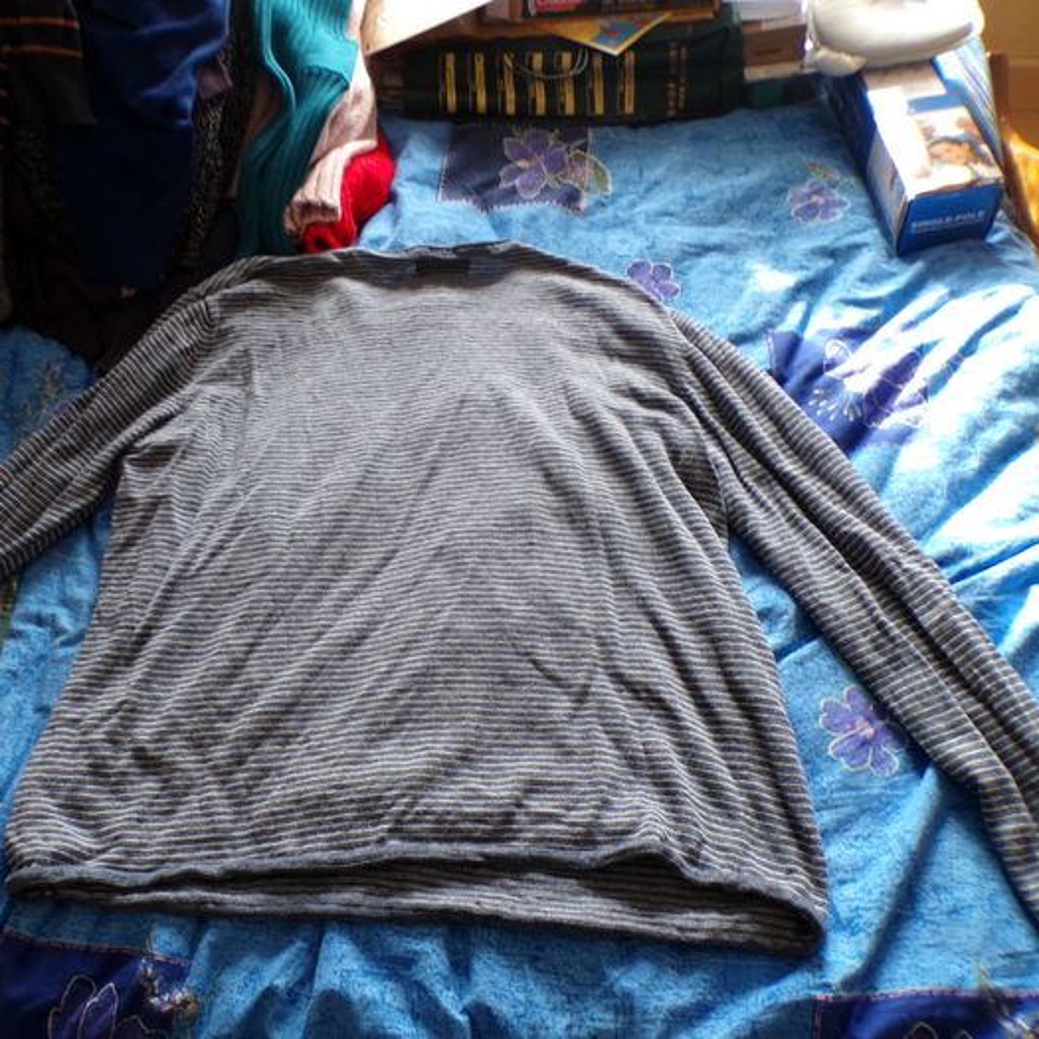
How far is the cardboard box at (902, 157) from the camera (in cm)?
103.5
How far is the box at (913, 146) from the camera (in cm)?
103.5
